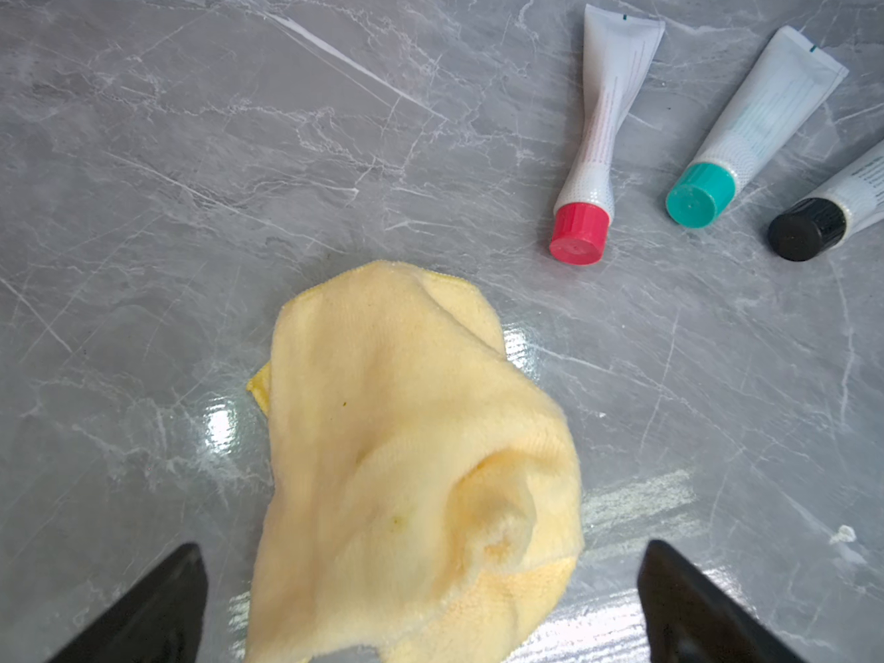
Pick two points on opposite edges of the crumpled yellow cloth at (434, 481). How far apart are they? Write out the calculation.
Real size ≈ 13.3 cm
Opposite edges: (273, 479), (580, 484)
Size in the image = √((580 - 273)² + (484 - 479)²) = 307 px
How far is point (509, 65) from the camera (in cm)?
28.4
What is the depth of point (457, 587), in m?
0.166
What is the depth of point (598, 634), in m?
0.209
